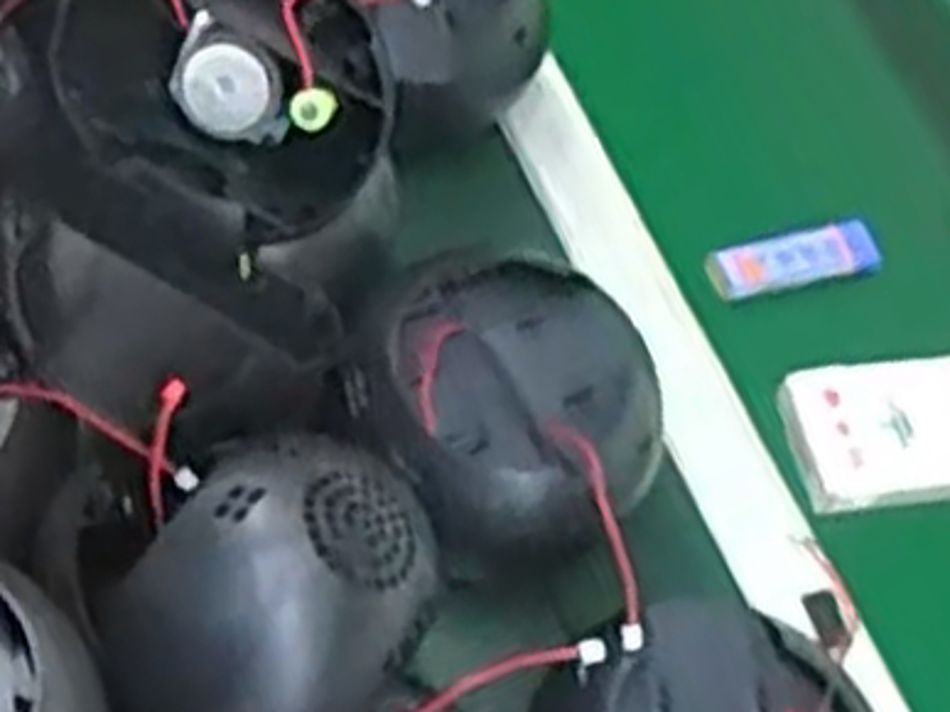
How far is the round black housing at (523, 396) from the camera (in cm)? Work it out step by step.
Endpoints: (490, 252), (490, 577)
Actual size ~ 13.0 cm
Apparent size = 577 - 252 = 325 px
Focal length ~ 1760 px
Depth = focal length * actual size / apparent size = 1760 * 13.0 / 325 = 70.4 cm
